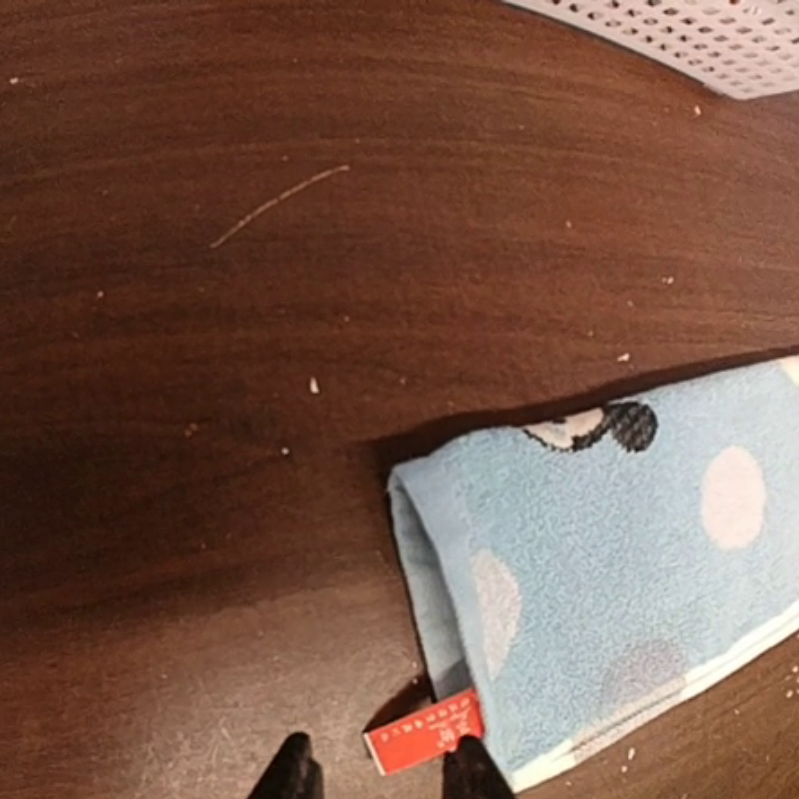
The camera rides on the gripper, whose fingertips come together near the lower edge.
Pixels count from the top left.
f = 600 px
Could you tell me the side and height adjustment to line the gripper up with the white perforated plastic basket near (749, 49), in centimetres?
16.8 cm to the right, 17.1 cm up
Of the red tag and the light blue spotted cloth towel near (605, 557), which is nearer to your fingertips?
the red tag
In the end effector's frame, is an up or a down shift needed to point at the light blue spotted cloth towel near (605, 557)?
down
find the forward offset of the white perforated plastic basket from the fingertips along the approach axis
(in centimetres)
19.4 cm
